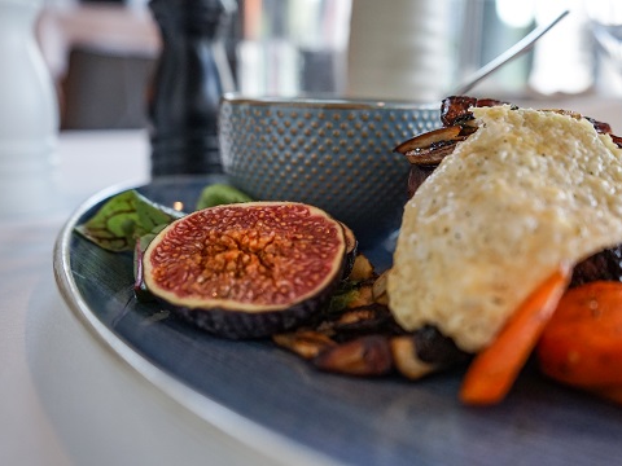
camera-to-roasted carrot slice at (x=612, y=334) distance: 0.207 metres
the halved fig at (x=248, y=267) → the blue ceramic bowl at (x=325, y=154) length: 0.088 metres
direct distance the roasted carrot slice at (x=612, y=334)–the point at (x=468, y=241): 0.039 metres
